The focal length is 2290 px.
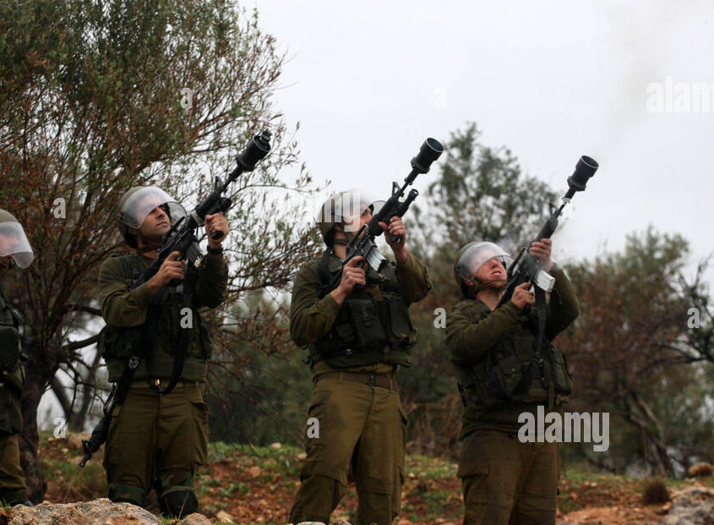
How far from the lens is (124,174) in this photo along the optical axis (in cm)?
2118

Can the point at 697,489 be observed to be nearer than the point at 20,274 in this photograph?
No

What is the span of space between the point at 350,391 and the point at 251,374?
2054 centimetres

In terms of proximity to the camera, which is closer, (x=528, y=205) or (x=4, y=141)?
(x=4, y=141)

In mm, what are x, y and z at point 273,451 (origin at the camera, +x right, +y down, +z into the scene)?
(-1091, 2469, 29829)

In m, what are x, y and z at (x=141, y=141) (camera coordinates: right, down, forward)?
(-2.00, -1.12, 21.21)

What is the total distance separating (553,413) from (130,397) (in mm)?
3088

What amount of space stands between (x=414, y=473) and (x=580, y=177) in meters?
14.1

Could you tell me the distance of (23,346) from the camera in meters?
22.0

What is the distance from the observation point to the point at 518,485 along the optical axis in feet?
51.0

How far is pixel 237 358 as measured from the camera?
70.9 feet

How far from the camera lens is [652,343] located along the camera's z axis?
47164mm

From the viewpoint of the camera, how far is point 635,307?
53.2 m

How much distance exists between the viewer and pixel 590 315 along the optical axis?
4986 cm

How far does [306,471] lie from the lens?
14638 mm

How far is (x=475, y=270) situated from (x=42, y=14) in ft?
23.1

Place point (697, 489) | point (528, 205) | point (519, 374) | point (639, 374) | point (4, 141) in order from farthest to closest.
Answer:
point (528, 205), point (639, 374), point (697, 489), point (4, 141), point (519, 374)

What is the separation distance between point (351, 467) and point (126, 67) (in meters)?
8.51

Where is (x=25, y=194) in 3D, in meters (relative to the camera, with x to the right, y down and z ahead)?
(-2.91, -0.60, 20.06)

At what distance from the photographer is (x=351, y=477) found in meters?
15.3

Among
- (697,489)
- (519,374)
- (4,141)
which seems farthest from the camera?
(697,489)

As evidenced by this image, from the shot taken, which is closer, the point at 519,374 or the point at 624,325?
the point at 519,374

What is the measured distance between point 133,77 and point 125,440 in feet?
29.8
